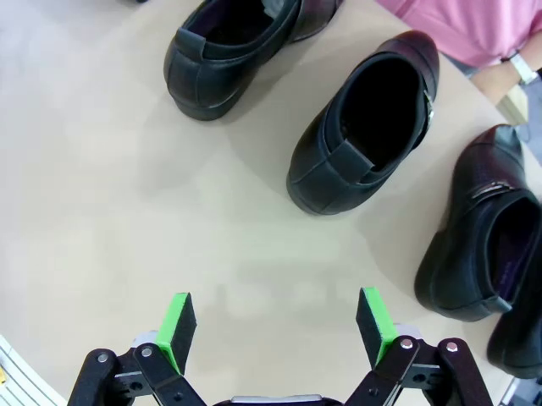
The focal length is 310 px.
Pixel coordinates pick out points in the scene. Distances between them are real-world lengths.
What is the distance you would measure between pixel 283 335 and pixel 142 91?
0.26 m

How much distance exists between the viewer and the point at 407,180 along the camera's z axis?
0.968 feet

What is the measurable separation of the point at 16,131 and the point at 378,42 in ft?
1.40

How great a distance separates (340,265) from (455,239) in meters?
0.11

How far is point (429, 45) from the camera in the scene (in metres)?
0.29

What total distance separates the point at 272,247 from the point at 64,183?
0.20 m

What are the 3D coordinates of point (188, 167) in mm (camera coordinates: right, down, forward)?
(-73, -36, 264)

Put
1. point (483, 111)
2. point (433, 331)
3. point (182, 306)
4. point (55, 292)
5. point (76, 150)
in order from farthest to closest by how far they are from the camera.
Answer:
point (483, 111) > point (433, 331) > point (76, 150) > point (55, 292) > point (182, 306)

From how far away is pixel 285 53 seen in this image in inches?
11.71

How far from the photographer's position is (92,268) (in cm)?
23.7

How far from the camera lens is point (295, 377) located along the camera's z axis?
24.8 centimetres

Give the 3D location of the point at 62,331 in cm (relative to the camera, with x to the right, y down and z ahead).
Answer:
(-19.4, 11.4, 22.2)

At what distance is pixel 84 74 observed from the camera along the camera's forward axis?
262 mm

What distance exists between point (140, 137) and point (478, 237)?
0.31m

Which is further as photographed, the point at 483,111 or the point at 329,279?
the point at 483,111

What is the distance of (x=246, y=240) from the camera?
26.2 centimetres

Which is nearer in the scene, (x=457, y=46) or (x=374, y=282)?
(x=374, y=282)

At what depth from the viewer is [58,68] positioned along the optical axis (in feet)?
0.85

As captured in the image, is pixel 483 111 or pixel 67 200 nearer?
pixel 67 200

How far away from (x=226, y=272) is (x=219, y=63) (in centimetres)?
16.7

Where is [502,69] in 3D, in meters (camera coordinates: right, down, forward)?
(0.360, -0.216, 0.345)

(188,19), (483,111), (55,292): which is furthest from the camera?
(483,111)

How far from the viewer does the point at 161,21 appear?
283 mm
